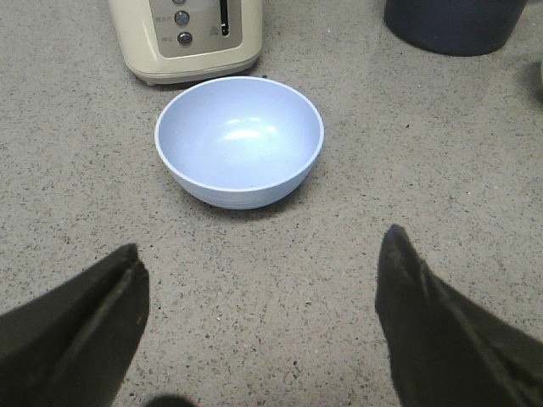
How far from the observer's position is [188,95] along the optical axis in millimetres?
358

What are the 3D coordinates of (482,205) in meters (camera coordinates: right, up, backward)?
(0.177, -0.018, -0.352)

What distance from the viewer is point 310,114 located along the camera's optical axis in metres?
0.347

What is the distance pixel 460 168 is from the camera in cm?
37.9

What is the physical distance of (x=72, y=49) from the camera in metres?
0.495

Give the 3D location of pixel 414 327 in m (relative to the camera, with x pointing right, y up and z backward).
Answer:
(0.032, -0.032, -0.094)

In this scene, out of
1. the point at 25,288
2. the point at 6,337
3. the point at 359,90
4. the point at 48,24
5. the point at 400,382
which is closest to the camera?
the point at 6,337

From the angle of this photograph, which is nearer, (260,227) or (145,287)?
(145,287)

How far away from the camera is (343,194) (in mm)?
358

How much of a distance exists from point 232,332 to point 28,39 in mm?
447

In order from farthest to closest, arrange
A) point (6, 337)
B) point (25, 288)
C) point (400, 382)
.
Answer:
1. point (25, 288)
2. point (400, 382)
3. point (6, 337)

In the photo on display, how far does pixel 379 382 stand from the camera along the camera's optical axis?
0.260m

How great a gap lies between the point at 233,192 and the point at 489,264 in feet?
0.656

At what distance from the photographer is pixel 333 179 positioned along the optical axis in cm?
36.9

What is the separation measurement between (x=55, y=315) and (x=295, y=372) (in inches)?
8.60

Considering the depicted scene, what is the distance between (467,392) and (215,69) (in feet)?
1.321

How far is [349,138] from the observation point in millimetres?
403

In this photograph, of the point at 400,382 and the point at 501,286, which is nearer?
the point at 400,382

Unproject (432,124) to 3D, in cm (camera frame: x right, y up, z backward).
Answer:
(16.0, 6.1, -41.8)

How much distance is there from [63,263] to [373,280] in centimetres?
22.9

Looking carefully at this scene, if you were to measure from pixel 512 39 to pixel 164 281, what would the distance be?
50.7 cm

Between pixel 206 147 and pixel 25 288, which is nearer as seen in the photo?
pixel 25 288

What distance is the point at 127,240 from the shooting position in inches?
12.75
